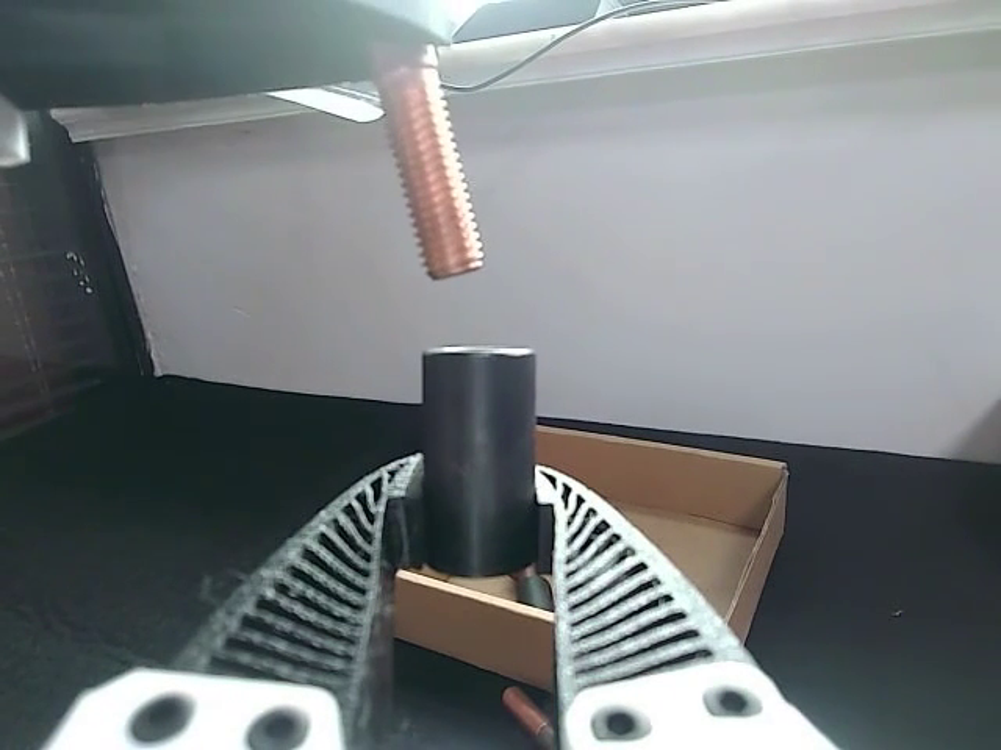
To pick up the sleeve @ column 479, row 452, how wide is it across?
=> 19 mm
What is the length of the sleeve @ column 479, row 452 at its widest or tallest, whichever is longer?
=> 38 mm
